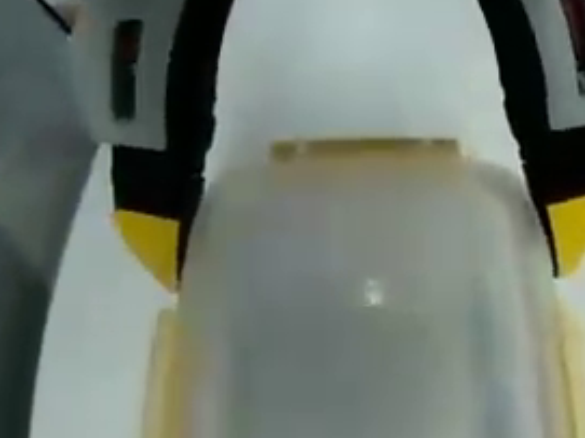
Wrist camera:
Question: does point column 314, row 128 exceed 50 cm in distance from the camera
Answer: no

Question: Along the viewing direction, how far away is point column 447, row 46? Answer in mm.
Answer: 308 mm, roughly.

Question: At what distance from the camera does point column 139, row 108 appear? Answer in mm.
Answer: I'd estimate 116 mm.

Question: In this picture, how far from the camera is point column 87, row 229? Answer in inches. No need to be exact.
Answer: 10 in, roughly.

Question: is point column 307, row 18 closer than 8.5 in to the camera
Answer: no

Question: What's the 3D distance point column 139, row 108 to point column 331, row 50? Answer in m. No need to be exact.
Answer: About 0.23 m.

